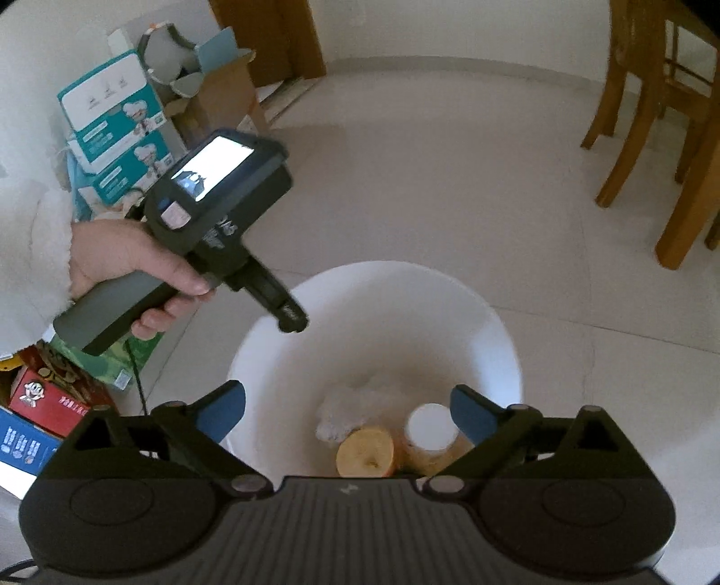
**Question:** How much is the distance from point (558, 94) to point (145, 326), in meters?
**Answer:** 1.849 m.

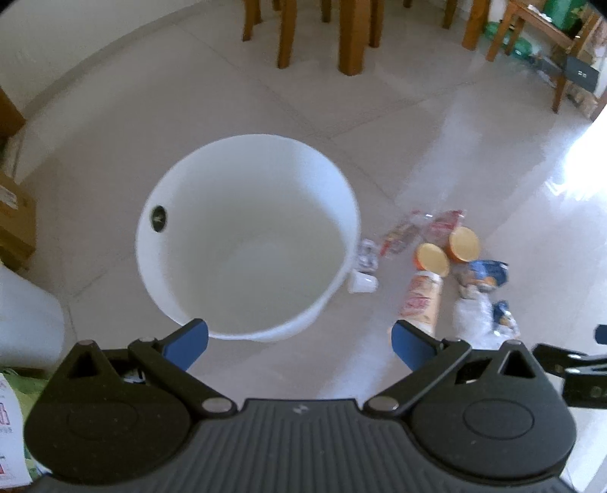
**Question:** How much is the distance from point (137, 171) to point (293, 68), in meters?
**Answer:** 0.639 m.

